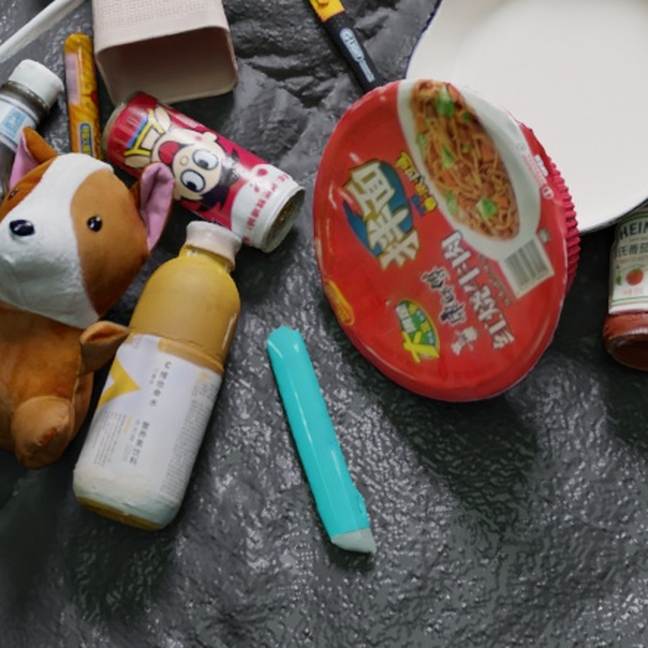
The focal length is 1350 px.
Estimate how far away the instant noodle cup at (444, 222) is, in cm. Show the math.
Edges: (444, 81), (444, 401)
True span across the view ≈ 19.2 cm
Apparent span = 401 - 81 = 320 px
Depth = focal length * true span / apparent span = 1350 * 19.2 / 320 = 81.0 cm
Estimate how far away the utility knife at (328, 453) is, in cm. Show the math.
Edges: (279, 326), (356, 552)
True span across the view ≈ 14.8 cm
Apparent span = sqrt((356 - 279)^2 + (552 - 326)^2) = 239 px
Depth = focal length * true span / apparent span = 1350 * 14.8 / 239 = 83.6 cm
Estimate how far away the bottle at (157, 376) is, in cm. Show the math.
Edges: (217, 224), (114, 520)
True span across the view ≈ 19.4 cm
Apparent span = sqrt((217 - 114)^2 + (520 - 224)^2) = 313 px
Depth = focal length * true span / apparent span = 1350 * 19.4 / 313 = 83.7 cm
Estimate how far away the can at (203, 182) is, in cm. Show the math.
Edges: (109, 117), (294, 224)
True span across the view ≈ 14.1 cm
Apparent span = sqrt((294 - 109)^2 + (224 - 117)^2) = 214 px
Depth = focal length * true span / apparent span = 1350 * 14.1 / 214 = 88.9 cm
